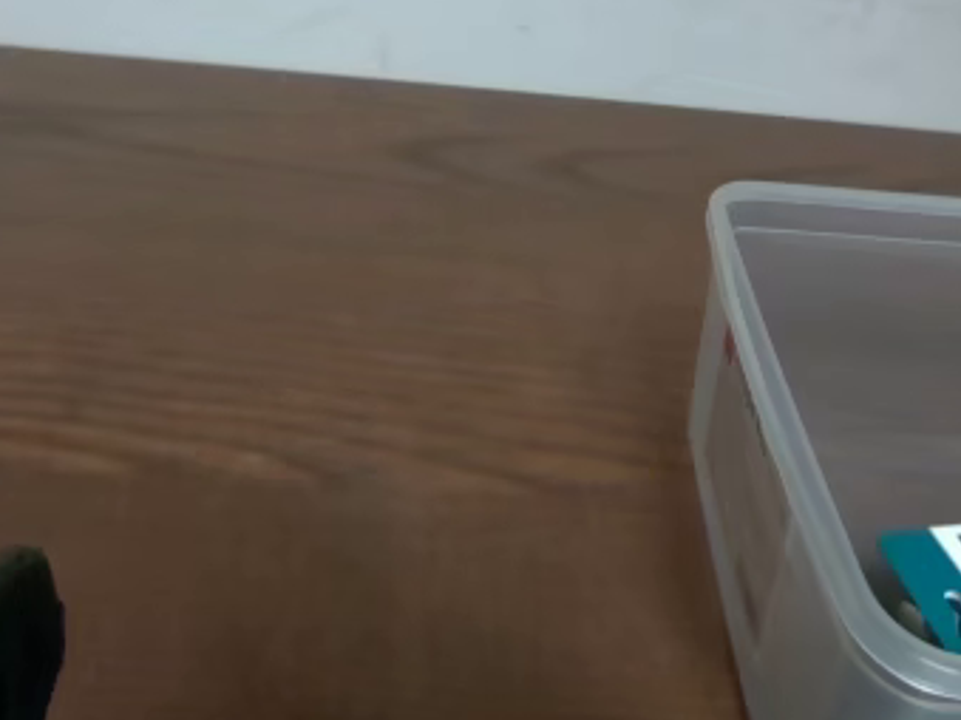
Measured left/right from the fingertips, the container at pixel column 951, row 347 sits 5.9 inches right.
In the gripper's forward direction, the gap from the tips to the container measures 9.3 inches.
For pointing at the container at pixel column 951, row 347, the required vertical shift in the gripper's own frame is down.
